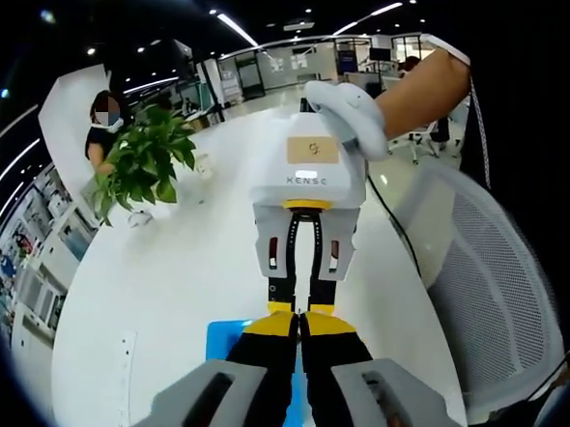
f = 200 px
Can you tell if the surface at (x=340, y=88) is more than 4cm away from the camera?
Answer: yes
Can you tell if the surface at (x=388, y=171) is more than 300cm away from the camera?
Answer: no
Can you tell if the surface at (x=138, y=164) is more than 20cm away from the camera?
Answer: yes
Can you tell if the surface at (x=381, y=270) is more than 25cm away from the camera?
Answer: yes
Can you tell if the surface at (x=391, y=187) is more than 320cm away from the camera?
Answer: no
